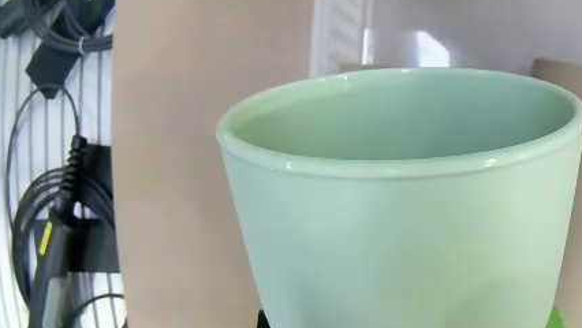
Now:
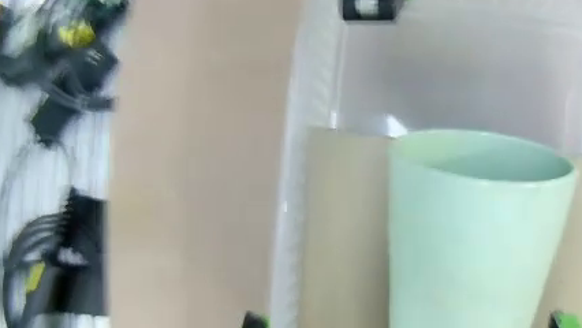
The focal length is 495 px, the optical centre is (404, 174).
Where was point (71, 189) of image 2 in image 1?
[77, 139]
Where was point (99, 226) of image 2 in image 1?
[107, 178]
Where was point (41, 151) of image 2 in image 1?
[45, 101]
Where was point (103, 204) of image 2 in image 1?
[109, 154]
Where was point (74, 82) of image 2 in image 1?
[72, 24]
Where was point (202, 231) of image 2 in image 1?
[219, 181]
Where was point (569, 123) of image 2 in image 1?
out of view
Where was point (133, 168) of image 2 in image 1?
[136, 115]
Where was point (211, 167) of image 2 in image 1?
[224, 107]
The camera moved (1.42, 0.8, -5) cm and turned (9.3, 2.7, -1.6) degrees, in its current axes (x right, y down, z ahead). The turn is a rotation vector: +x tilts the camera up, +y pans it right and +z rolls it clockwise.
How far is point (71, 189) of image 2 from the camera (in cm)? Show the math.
In image 1: (77, 139)
Lens distortion: too large to triangulate
Depth ~ 47.4 cm
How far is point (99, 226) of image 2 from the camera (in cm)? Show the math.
In image 1: (107, 178)
Lens distortion: too large to triangulate
Depth ~ 48.3 cm
